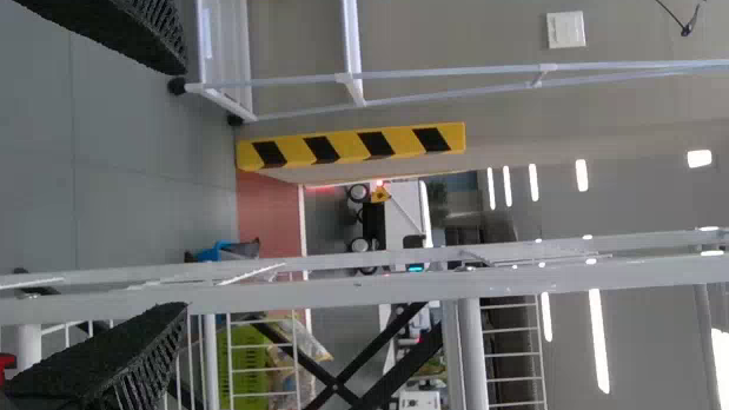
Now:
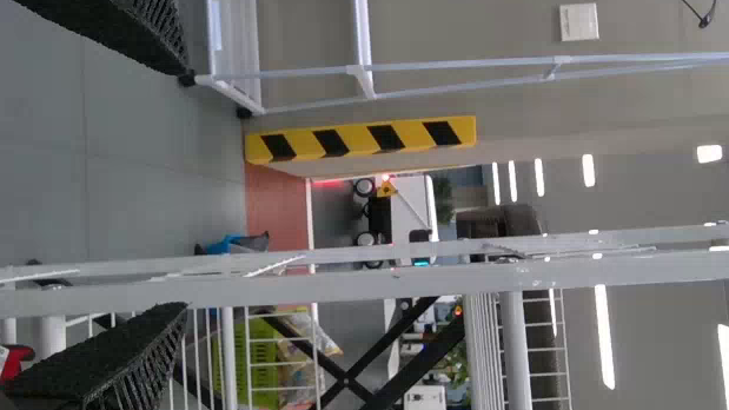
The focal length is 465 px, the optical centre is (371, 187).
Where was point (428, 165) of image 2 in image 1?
[420, 171]
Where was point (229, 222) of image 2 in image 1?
[220, 228]
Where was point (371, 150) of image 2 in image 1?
[362, 156]
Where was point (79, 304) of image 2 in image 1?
[53, 313]
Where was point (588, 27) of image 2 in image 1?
[575, 35]
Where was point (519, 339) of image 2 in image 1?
[475, 345]
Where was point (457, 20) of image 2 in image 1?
[446, 28]
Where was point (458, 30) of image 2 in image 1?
[447, 37]
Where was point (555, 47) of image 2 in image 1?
[541, 55]
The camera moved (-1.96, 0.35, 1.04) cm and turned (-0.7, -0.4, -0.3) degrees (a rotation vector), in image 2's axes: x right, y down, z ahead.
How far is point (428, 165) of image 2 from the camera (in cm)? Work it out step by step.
Same point in image 1: (420, 171)
Lens distortion: small
Corrected for the turn = (420, 171) rotated by (0.7, 0.4, 0.3) degrees = (423, 166)
Shift in x = 423 - 428 = -5 px, too small to triangulate
Estimated depth ≈ 203.1 cm
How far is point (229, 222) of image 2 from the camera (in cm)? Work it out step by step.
Same point in image 1: (220, 228)
Lens distortion: small
Corrected for the turn = (220, 228) rotated by (0.7, 0.4, 0.3) degrees = (224, 221)
Shift in x = 224 - 229 = -5 px, too small to triangulate
Estimated depth ≈ 156.8 cm
